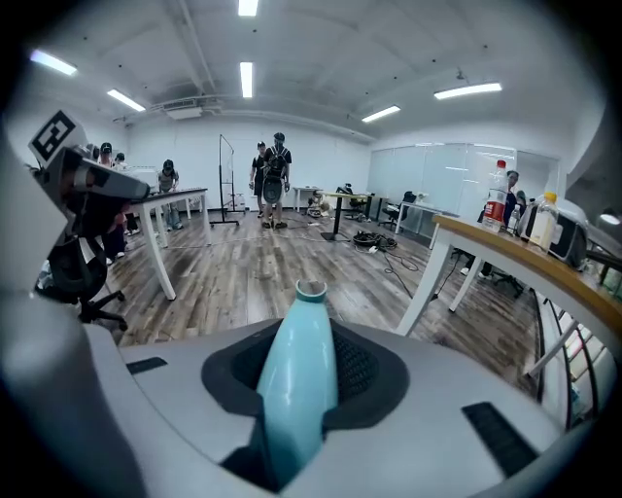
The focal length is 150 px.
[request] Which of the spot at (351, 172) and the spot at (185, 229) is the camera farther from? Reply in plain English.
[reply] Between the spot at (185, 229) and the spot at (351, 172), the one that lies farther from the camera is the spot at (351, 172).
[request] How far does the spot at (315, 210) lie from the point of view of this shot? Measure in m. No need to be exact. Reply in plain English.
[reply] The z-distance from the camera to the spot at (315, 210) is 4.1 m.
[request] How much farther than the spot at (227, 264) is the spot at (299, 176) from the camera? Measure in m. No need to be exact. Reply in plain English.
[reply] In this image, the spot at (299, 176) is behind the spot at (227, 264) by roughly 3.0 m.
[request] Estimate how far from the lens the spot at (344, 137) is. Measure in m. No need to be exact. Reply in plain English.
[reply] In camera coordinates, the spot at (344, 137) has a depth of 4.3 m.
[request] What's the distance between the spot at (185, 229) and the spot at (351, 172)? Measure in m. No need to be exact. Reply in plain English.
[reply] In the real scene, the spot at (185, 229) and the spot at (351, 172) are separated by 5.2 m, point to point.
[request] For the log: distance between the spot at (344, 137) and the spot at (315, 210)? Measure in m. No need to be exact. Reply in plain English.
[reply] The actual distance between the spot at (344, 137) and the spot at (315, 210) is close to 2.9 m.
[request] What's the depth to the spot at (402, 218)? Measure in m. No need to be exact. Reply in plain English.
[reply] The range from the camera to the spot at (402, 218) is 3.2 m.
